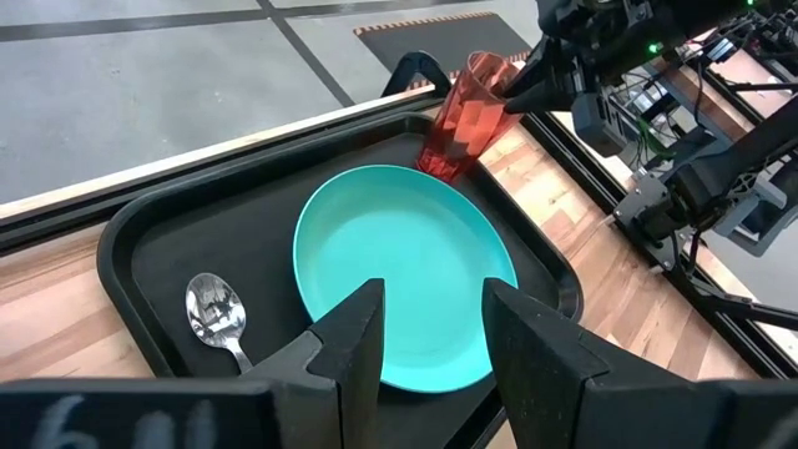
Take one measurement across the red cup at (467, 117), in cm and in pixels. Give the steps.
Real size ≈ 7.4 cm
Opposite edges: (444, 104), (500, 135)
Apparent size = √((500 - 444)² + (135 - 104)²) = 64 px
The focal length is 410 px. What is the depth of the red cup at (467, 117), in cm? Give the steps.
Distance from the camera = focal length · real size / apparent size = 410 · 7.4 / 64 = 47.4 cm
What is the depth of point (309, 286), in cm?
36.6
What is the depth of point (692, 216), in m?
0.595
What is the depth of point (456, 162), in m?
0.507
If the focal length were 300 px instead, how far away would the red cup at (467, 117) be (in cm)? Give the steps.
Distance from the camera = focal length · real size / apparent size = 300 · 7.4 / 64 = 34.7 cm
